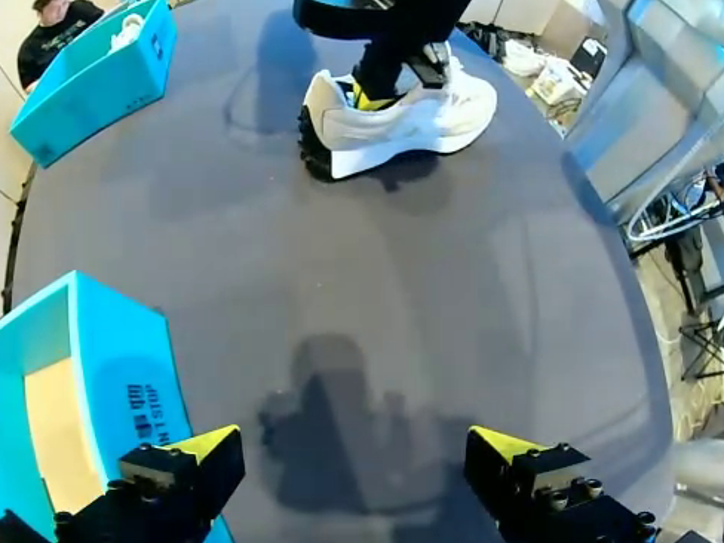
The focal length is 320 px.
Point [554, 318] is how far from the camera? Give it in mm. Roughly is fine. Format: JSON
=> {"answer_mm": 319}
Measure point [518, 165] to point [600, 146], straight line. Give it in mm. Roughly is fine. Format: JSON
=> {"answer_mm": 455}
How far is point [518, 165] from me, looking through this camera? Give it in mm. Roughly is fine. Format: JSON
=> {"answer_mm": 399}
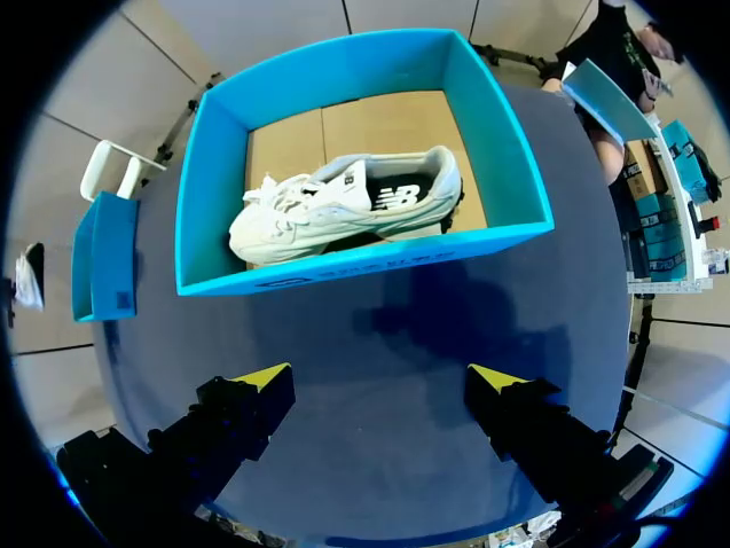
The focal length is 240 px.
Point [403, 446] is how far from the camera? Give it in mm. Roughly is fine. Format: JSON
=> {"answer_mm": 294}
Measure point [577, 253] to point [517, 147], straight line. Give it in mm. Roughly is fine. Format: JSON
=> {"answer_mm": 230}
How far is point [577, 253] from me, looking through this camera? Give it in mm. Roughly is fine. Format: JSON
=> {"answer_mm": 272}
